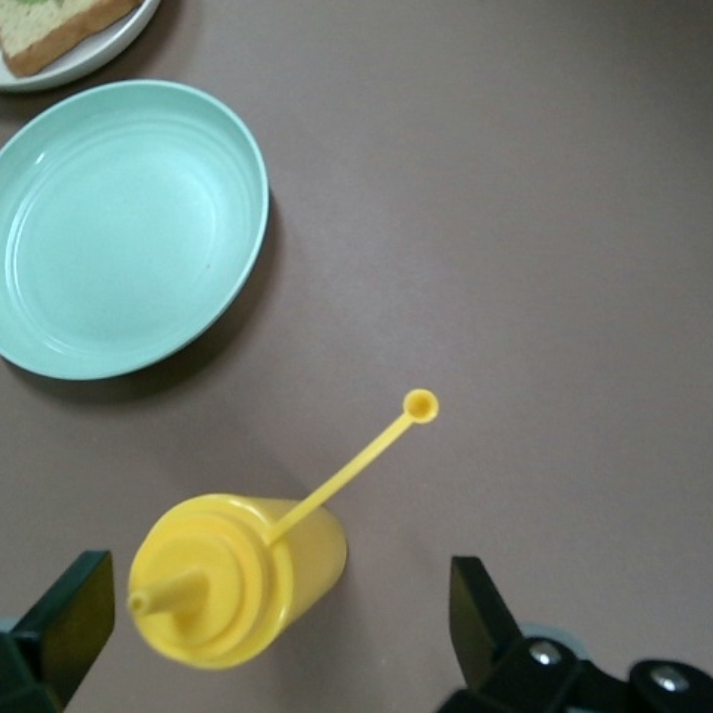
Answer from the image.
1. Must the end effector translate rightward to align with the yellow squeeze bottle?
no
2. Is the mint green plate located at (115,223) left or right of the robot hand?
Looks like left.
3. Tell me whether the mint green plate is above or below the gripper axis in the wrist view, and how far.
122 millimeters up relative to the gripper axis.
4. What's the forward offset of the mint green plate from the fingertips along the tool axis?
I'd say 218 millimeters.
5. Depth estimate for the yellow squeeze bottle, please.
150 millimeters.
